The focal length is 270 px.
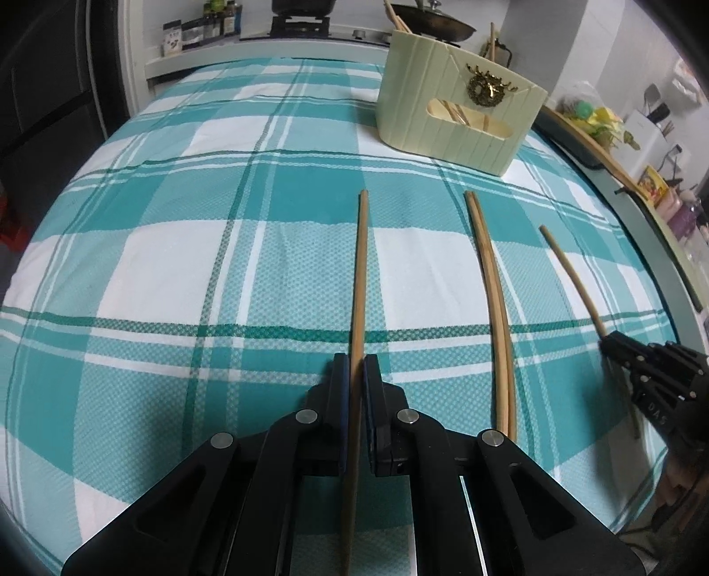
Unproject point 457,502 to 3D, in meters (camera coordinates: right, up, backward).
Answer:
(0.023, -0.045, -0.043)

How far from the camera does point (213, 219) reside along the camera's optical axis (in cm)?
16.2

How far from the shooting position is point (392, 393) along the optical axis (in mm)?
95

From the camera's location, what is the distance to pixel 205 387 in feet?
0.353

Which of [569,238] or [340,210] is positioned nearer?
[340,210]

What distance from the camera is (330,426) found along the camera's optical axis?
0.075 metres

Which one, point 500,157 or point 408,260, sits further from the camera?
point 500,157

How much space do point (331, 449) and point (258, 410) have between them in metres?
0.053

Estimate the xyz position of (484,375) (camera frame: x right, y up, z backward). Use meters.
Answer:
(0.071, -0.044, -0.132)

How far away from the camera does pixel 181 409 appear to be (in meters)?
0.099

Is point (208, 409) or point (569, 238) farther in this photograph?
point (569, 238)

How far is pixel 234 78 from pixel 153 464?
0.565 meters

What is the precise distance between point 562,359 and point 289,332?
179 mm

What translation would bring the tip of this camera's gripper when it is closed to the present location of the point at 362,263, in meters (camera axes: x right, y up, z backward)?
(0.006, 0.052, -0.029)

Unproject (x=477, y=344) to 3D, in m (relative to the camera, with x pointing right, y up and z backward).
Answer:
(0.070, -0.029, -0.141)

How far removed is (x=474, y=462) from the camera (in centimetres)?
6.2

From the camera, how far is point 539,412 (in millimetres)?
123

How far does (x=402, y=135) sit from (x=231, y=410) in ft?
0.865

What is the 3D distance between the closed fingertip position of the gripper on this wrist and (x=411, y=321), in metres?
0.040

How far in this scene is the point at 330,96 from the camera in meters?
0.317

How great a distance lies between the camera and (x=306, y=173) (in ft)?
0.659

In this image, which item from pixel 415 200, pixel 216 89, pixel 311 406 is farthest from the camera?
pixel 216 89

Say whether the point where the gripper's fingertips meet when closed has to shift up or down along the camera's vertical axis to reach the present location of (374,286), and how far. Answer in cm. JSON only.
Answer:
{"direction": "up", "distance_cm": 3.9}

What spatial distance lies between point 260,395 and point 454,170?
0.852 feet

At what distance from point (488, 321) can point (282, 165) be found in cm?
19.2

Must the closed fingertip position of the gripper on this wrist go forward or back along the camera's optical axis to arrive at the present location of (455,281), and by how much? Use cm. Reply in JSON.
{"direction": "forward", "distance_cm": 3.3}

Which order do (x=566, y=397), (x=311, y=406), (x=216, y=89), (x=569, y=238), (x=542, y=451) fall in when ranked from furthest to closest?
(x=216, y=89)
(x=569, y=238)
(x=566, y=397)
(x=542, y=451)
(x=311, y=406)
